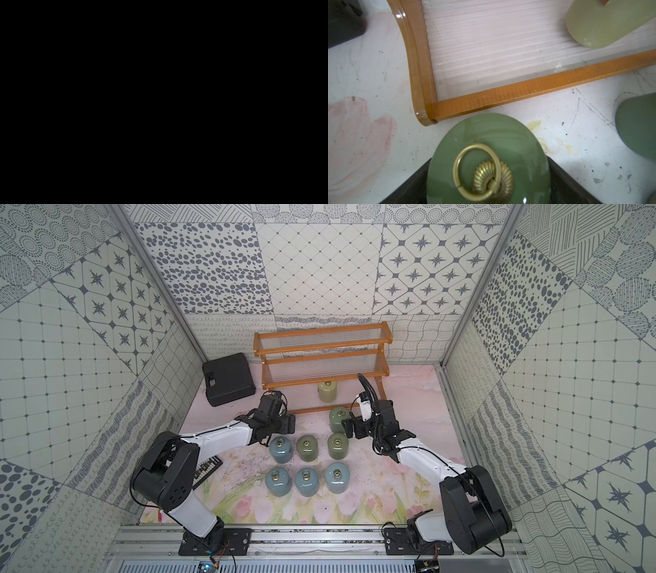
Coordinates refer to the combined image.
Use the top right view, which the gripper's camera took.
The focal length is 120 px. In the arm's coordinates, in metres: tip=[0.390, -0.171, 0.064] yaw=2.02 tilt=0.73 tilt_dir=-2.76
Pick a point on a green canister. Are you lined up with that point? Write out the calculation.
Green canister: at (488, 149)
Where the gripper would land, going straight down: (489, 164)
Gap right in the image ≈ -0.003 m
Gap up in the image ≈ 0.016 m
Image right, in the arm's axes = (cos(yaw), sin(yaw)) = (cos(2.02), sin(2.02)) = (-0.434, 0.901)
Image up, in the arm's axes = (-sin(yaw), cos(yaw)) = (-0.901, -0.434)
Move = gap right × image right + gap up × image up = -0.003 × (-0.434, 0.901) + 0.016 × (-0.901, -0.434) = (-0.013, -0.010) m
Goal = tip + move = (0.390, -0.171) + (-0.013, -0.010) = (0.377, -0.181) m
Distance to move = √((-0.013)² + (-0.010)²) = 0.016 m
Lined up (within 0.02 m)? 0.016 < 0.02, so yes
